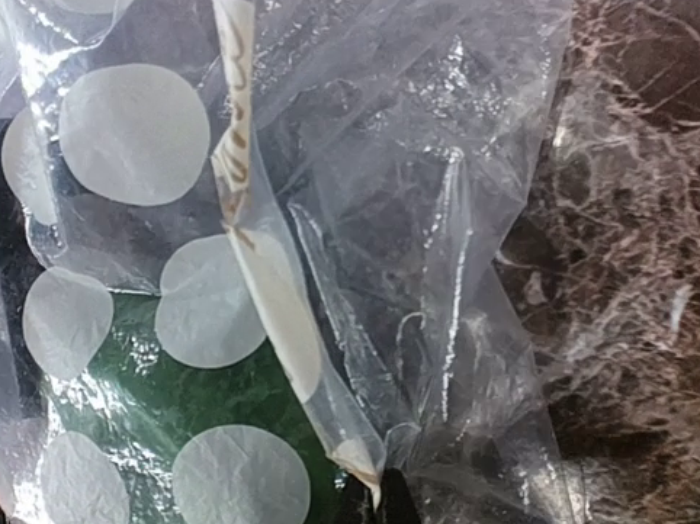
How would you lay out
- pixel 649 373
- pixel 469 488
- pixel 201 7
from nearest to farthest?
pixel 649 373 → pixel 469 488 → pixel 201 7

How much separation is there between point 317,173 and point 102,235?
5.4 cm

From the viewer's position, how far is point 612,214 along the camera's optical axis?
0.288 feet

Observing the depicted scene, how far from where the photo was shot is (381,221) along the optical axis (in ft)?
0.371

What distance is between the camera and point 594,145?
91 mm

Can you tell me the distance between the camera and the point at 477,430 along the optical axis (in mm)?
102

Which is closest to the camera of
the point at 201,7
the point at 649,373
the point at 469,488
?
the point at 649,373

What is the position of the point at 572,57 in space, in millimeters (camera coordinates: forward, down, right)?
(95, -45, 49)

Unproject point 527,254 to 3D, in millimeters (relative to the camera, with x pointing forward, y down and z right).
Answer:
(101, -1, 38)

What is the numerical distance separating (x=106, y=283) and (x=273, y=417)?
50 millimetres

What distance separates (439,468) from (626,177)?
0.242 ft

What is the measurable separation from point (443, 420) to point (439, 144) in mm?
62

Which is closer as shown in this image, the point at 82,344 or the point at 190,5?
the point at 82,344

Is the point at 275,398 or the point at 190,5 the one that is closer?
the point at 275,398

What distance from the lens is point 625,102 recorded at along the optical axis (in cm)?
8.6

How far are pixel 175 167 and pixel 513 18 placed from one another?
88 mm

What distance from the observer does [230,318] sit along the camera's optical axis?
0.340ft

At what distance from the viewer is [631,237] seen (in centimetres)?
8.5

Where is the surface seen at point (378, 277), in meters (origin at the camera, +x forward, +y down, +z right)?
(0.113, 0.004, 0.006)

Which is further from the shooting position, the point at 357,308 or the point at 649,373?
the point at 357,308

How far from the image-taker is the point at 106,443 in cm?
9.9

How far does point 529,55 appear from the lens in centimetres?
10.2

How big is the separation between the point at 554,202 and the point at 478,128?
0.024 m
